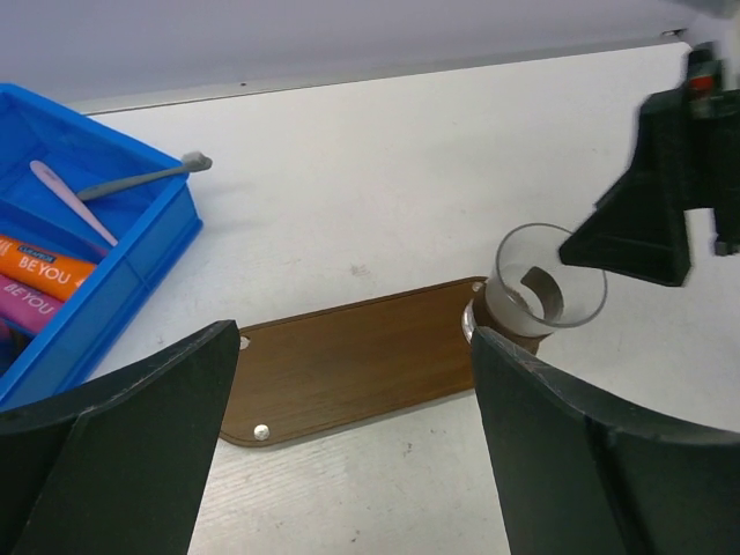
Is the gripper to the left of the pink toothbrush at (x=69, y=200) in the image? Yes or no?
Answer:
no
is the orange toothpaste tube at (x=41, y=269) left of the jaws
Yes or no?
Answer:
yes
Which is nearer to the fingers' tips: the dark-brown tray at (x=360, y=368) or the grey toothbrush at (x=145, y=176)?
Answer:
dark-brown tray
what sideways move puts the gripper in line with the blue bin at (x=128, y=283), in mm?
Answer:
left by 200
distance from camera to the orange toothpaste tube at (x=41, y=269), in mm? Leave out the unit.
Answer:
388
